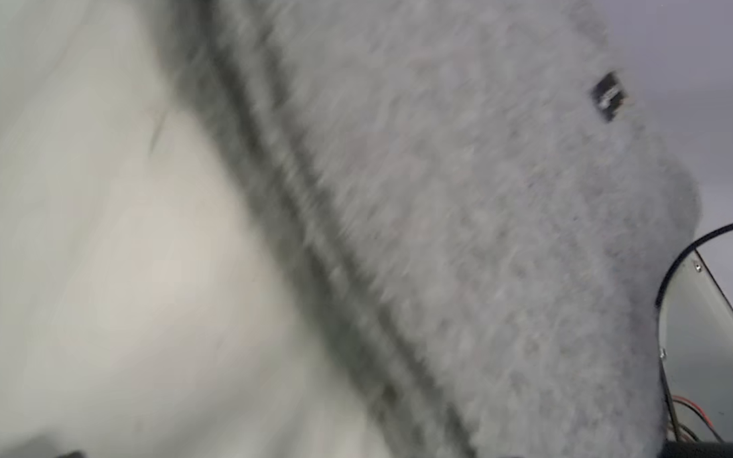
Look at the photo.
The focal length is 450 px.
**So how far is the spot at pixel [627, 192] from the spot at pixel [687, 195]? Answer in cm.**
12.2 centimetres

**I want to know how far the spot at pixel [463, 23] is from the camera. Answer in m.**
0.182 metres

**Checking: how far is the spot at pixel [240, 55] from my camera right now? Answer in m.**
0.111 metres

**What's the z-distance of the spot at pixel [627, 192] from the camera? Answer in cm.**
24.8 centimetres

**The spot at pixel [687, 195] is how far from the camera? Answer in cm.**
33.8 centimetres

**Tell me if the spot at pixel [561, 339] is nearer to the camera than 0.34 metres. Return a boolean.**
True

